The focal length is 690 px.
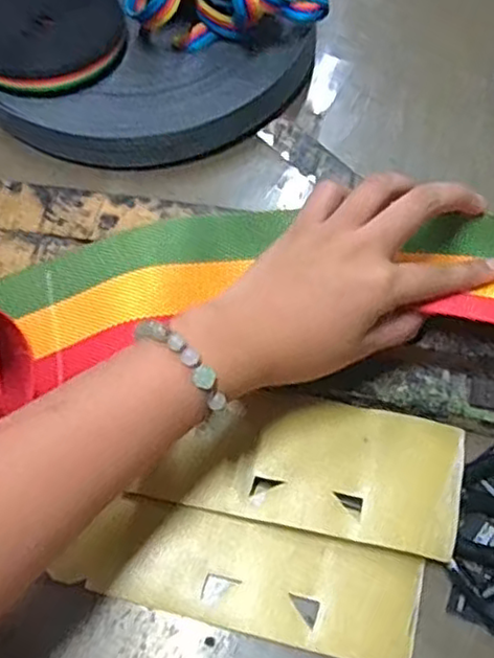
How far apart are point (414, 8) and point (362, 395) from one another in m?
0.365

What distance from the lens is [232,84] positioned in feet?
1.645

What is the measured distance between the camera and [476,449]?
387mm

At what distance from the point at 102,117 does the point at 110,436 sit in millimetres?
280

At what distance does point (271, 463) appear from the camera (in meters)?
0.376

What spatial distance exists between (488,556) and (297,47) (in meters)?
0.362

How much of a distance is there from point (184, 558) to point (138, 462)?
3.42 inches

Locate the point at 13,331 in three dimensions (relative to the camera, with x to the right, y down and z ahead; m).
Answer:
(-0.133, 0.002, 0.399)

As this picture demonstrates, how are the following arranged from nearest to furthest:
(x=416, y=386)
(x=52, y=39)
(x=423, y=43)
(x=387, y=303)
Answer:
1. (x=387, y=303)
2. (x=416, y=386)
3. (x=52, y=39)
4. (x=423, y=43)

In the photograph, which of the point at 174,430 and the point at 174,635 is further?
the point at 174,635

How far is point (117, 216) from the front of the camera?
42.4cm

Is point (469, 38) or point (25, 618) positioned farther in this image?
point (469, 38)

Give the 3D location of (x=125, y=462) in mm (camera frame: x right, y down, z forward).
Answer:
(-53, 59, 300)

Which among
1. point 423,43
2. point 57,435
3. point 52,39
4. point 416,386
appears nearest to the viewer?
point 57,435

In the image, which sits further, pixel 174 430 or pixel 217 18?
pixel 217 18

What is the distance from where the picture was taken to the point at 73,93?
1.649 feet

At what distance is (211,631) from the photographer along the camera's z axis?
0.347m

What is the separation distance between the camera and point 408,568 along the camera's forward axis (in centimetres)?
35.3

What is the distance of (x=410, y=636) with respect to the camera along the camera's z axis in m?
0.340

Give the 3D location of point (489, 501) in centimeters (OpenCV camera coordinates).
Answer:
(13.3, 9.5, 36.8)

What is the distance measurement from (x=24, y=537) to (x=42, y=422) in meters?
0.047

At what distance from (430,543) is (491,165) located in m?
0.277

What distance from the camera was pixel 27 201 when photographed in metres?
0.433
